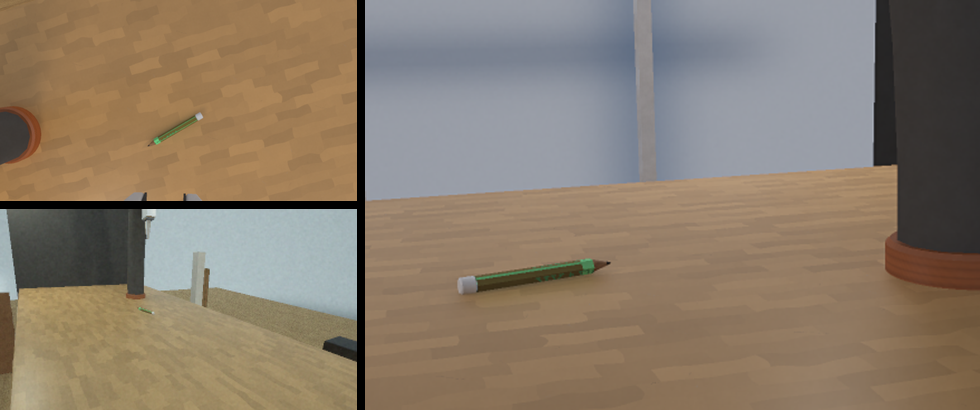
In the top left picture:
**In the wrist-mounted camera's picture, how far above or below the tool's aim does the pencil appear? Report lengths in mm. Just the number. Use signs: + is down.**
-10

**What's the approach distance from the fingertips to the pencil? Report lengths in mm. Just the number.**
248

